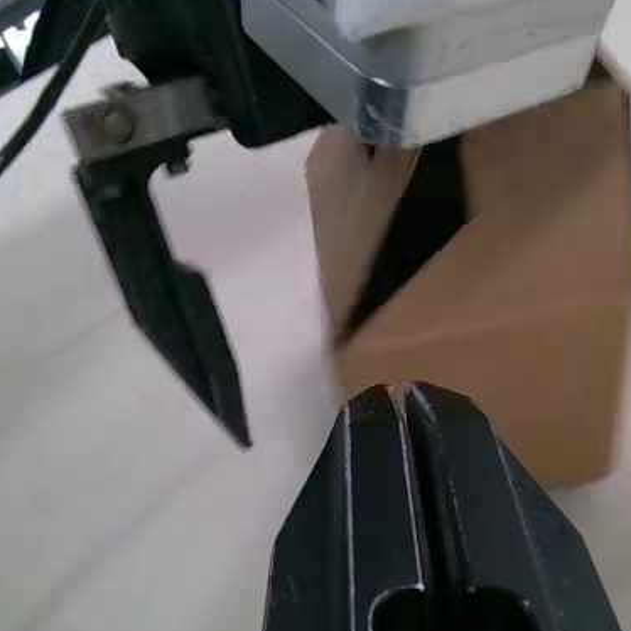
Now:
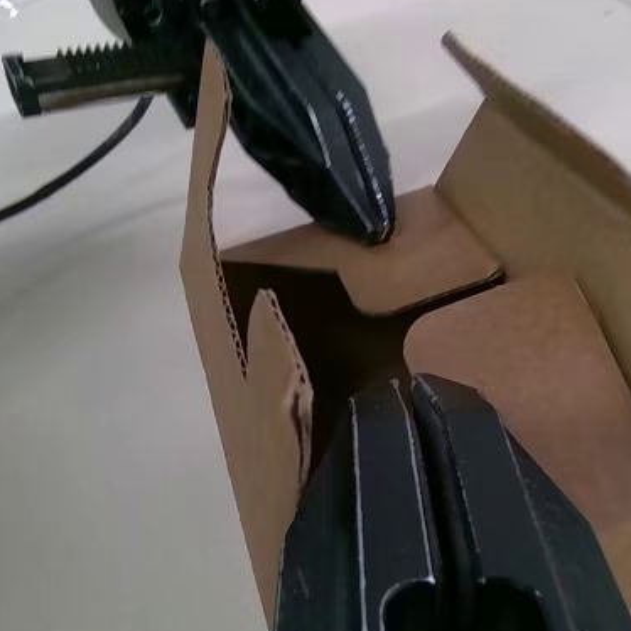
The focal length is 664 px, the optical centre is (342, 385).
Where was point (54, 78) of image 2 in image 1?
moved
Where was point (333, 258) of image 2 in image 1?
moved
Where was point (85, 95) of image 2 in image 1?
moved
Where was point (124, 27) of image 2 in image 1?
moved
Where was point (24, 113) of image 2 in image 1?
moved
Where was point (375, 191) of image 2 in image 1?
moved
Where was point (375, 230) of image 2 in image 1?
moved
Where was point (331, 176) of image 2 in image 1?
moved
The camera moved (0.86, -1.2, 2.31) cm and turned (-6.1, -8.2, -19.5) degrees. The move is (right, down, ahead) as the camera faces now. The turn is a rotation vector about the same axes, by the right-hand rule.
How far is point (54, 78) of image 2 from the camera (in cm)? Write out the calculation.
Same point in image 1: it moved, so can't triangulate
Depth by eye ≈ 16.2 cm
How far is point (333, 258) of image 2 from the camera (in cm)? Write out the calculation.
Same point in image 1: it moved, so can't triangulate
Depth by eye ≈ 14.8 cm
